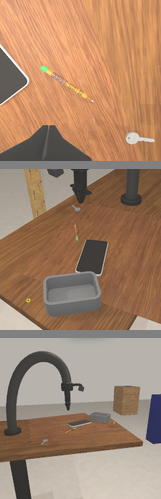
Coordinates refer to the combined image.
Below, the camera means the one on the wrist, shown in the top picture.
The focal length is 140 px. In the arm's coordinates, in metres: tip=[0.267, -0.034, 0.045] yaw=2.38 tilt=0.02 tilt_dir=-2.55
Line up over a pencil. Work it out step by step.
Pencil: pixel (65, 82)
Where the gripper would land: (54, 88)
Gap right in the image ≈ 0.019 m
Gap up in the image ≈ 0.012 m
Image right, in the arm's axes = (cos(yaw), sin(yaw)) = (cos(2.38), sin(2.38)) = (-0.724, 0.690)
Image up, in the arm's axes = (-sin(yaw), cos(yaw)) = (-0.690, -0.724)
Move = gap right × image right + gap up × image up = 0.019 × (-0.724, 0.690) + 0.012 × (-0.690, -0.724) = (-0.022, 0.004) m
Goal = tip + move = (0.267, -0.034) + (-0.022, 0.004) = (0.245, -0.030) m
Distance to move = √((-0.022)² + 0.004²) = 0.022 m
Lined up already (within 0.02 m)? 0.022 ≥ 0.02, so no
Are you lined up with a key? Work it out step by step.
Key: pixel (136, 138)
Where the gripper would land: (54, 88)
Gap right in the image ≈ 0.156 m
Gap up in the image ≈ -0.097 m
Image right, in the arm's axes = (cos(yaw), sin(yaw)) = (cos(2.38), sin(2.38)) = (-0.724, 0.690)
Image up, in the arm's axes = (-sin(yaw), cos(yaw)) = (-0.690, -0.724)
Move = gap right × image right + gap up × image up = 0.156 × (-0.724, 0.690) + (-0.097) × (-0.690, -0.724) = (-0.046, 0.178) m
Goal = tip + move = (0.267, -0.034) + (-0.046, 0.178) = (0.221, 0.144) m
Distance to move = √((-0.046)² + 0.178²) = 0.184 m
Lined up (within 0.02 m)? 0.184 ≥ 0.02, so no
